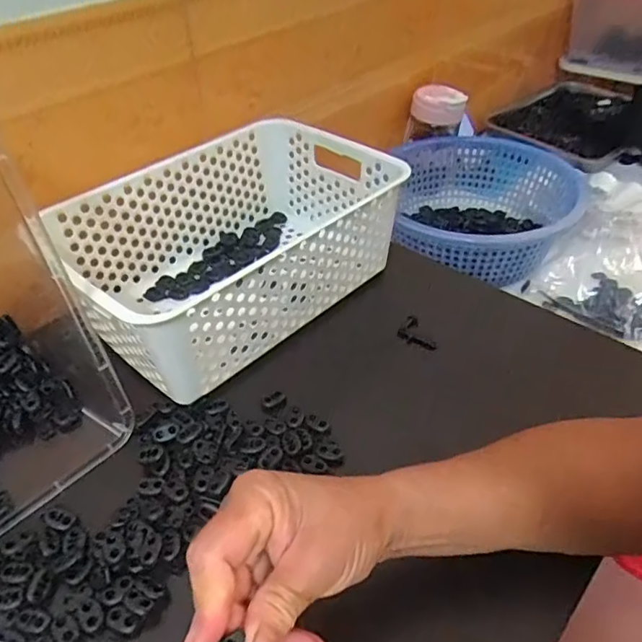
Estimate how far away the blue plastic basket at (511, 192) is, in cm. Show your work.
Endpoints: (396, 212), (584, 211)
Real size: about 24.8 cm
Apparent size = sqrt((584 - 396)^2 + (212 - 211)^2) = 188 px
Focal length: about 550 px
Distance from the camera = focal length * real size / apparent size = 550 * 24.8 / 188 = 72.6 cm
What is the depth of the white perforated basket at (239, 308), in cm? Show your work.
Endpoints: (88, 316), (409, 167)
Real size: about 34.0 cm
Apparent size = sqrt((409 - 88)^2 + (316 - 167)^2) = 354 px
Distance from the camera = focal length * real size / apparent size = 550 * 34.0 / 354 = 52.8 cm
